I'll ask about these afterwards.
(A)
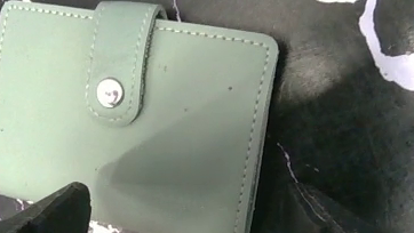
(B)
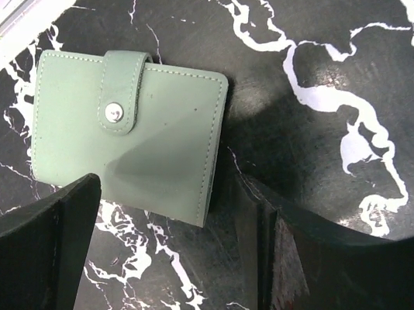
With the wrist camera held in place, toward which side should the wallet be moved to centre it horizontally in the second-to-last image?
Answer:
Right
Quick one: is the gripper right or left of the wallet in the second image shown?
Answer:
Right
